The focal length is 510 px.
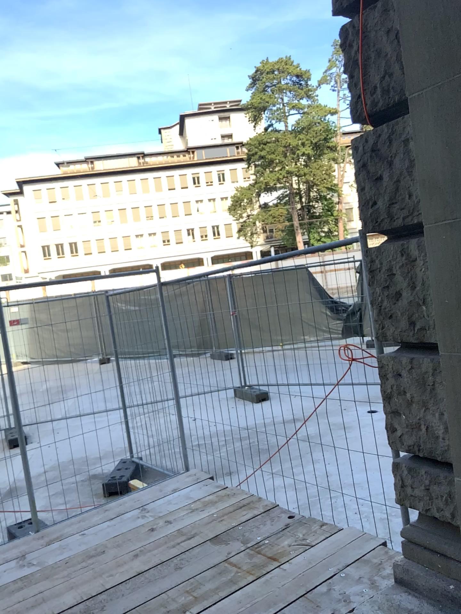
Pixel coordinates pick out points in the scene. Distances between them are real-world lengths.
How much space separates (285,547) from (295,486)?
151 cm

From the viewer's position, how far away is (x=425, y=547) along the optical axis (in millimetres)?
2305

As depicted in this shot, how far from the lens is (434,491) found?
7.30ft

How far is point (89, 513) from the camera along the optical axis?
12.3ft

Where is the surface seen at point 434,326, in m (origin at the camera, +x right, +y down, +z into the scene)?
(0.80, 0.10, 2.01)

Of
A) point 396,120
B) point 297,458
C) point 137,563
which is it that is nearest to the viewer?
point 396,120

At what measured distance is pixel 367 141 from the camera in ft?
7.39

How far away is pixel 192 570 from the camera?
2.79m

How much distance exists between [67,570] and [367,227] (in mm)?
2555

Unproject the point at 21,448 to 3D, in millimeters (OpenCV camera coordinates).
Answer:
(-1508, 1077, 3721)

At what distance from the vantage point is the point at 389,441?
2.37m

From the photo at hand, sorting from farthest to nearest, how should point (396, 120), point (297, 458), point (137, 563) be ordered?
point (297, 458) → point (137, 563) → point (396, 120)

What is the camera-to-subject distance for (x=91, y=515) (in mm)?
3689

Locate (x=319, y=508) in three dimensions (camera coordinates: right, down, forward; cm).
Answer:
(70, 162, 398)

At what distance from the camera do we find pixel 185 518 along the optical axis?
11.3 feet

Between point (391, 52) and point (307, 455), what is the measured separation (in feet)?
12.3

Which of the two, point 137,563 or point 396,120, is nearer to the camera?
point 396,120

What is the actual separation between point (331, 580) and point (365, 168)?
6.53 ft

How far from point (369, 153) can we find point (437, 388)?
3.43 feet

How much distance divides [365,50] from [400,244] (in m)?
0.87

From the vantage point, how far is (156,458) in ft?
16.4
